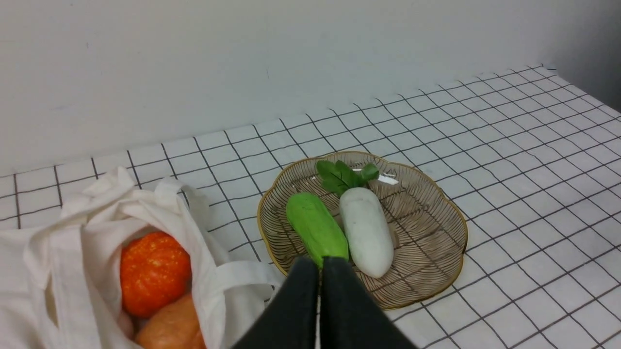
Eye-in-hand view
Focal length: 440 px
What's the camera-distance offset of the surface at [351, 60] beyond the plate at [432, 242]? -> My estimate is 16.7 centimetres.
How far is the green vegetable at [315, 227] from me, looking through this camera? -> Looks like 48.6 centimetres.
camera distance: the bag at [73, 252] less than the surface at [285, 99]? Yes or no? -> yes
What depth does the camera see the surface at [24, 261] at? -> About 34.9 centimetres from the camera.
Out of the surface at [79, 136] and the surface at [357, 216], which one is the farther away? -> The surface at [79, 136] is further.
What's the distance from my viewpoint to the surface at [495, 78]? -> Around 88.2 centimetres.
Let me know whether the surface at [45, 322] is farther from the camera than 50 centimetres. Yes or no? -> no
